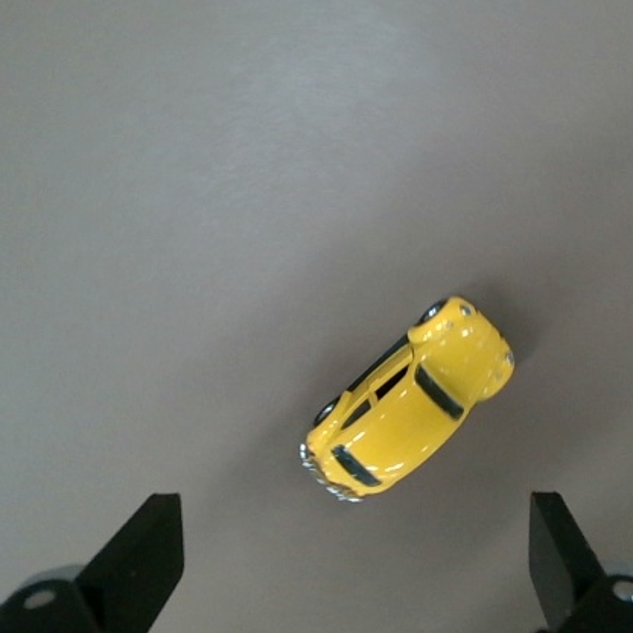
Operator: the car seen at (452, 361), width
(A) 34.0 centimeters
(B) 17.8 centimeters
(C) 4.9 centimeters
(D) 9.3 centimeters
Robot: (C) 4.9 centimeters
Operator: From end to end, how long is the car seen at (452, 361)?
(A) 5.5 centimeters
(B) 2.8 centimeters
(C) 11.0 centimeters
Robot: (C) 11.0 centimeters
